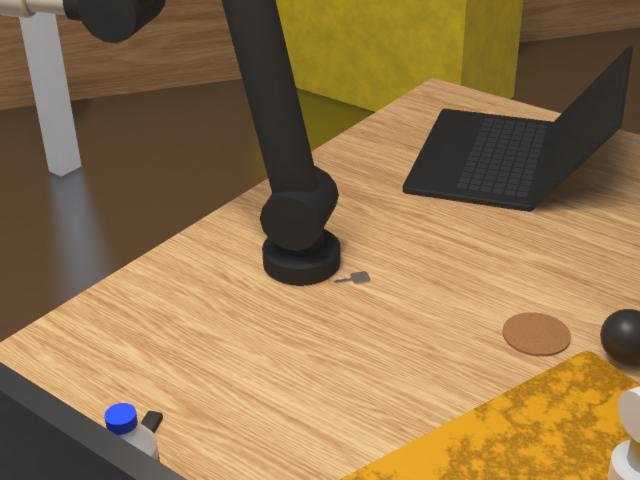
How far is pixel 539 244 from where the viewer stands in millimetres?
1403

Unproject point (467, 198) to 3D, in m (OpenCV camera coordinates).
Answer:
(0.230, -0.065, 1.499)

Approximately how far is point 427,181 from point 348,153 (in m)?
0.174

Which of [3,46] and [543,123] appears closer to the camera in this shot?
[543,123]

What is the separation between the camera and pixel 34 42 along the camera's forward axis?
2.638 metres

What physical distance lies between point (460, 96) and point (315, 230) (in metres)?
0.680

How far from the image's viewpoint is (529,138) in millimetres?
1657

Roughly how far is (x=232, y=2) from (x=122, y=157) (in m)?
1.885

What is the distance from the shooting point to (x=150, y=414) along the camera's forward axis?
1.102 meters

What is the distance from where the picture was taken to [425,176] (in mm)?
1554

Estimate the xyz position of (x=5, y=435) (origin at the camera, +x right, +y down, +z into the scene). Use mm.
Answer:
(-240, 149, 732)

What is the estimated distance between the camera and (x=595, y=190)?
5.021 ft

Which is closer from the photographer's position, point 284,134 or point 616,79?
point 284,134

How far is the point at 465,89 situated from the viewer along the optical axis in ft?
6.114

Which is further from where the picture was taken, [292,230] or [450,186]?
[450,186]

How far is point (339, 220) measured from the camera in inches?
57.79

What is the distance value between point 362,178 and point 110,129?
5.729ft

